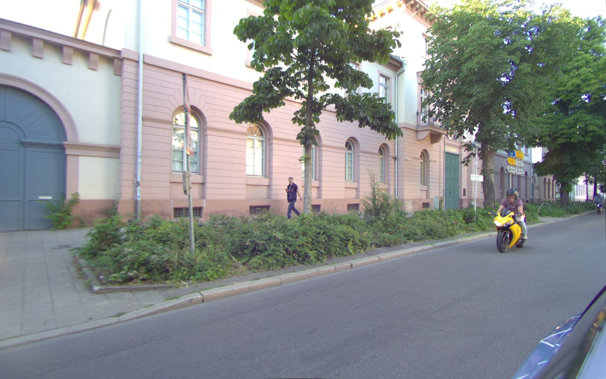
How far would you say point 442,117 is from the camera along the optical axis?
51.2 ft

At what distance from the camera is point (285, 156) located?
46.8ft

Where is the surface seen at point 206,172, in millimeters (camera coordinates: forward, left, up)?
(11877, 3517, 472)

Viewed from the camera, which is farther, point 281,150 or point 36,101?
point 281,150

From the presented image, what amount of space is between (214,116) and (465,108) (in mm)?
10567

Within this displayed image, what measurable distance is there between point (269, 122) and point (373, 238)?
7320 mm

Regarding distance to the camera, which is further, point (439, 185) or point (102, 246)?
point (439, 185)

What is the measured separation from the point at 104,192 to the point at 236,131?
198 inches

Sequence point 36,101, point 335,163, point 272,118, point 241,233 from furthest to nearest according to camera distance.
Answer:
point 335,163 > point 272,118 > point 36,101 > point 241,233

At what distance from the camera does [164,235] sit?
6.10 meters

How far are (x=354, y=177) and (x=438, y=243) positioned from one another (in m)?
9.00

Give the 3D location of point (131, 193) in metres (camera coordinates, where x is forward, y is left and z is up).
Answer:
(10.16, 5.43, -0.22)

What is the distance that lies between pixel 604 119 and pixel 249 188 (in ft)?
86.0

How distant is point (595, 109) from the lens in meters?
24.0

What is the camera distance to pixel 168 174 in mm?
10936

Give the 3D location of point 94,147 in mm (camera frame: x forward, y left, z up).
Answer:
(9789, 6385, 1147)

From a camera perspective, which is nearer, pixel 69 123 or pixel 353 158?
pixel 69 123

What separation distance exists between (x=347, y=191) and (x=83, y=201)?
12.1 metres

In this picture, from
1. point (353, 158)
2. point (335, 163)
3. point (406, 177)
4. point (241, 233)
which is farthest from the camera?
point (406, 177)

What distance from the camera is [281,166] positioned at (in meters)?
14.1

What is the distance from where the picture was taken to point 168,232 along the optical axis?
6.57m

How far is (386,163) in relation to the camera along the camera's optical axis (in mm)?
19946

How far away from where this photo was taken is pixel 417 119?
20720mm
